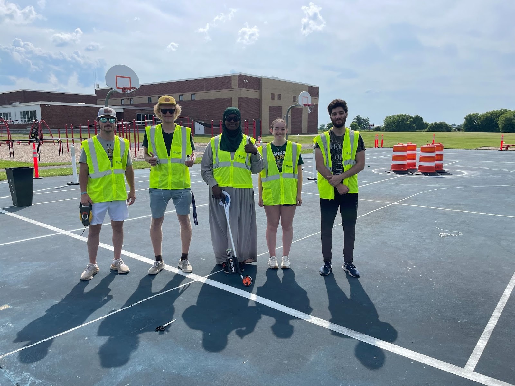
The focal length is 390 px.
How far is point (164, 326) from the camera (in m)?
3.70
